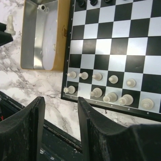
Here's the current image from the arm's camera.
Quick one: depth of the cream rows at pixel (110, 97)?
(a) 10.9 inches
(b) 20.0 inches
a
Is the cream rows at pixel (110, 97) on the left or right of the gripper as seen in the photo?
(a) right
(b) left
a
